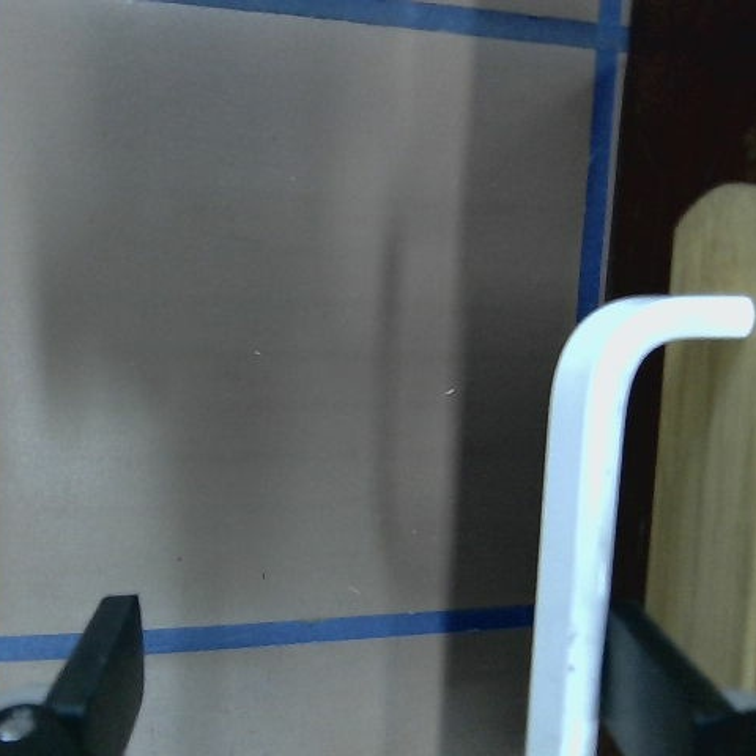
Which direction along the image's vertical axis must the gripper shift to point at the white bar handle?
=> Nudge it up.
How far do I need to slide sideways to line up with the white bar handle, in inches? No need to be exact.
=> Roughly 2 in right.
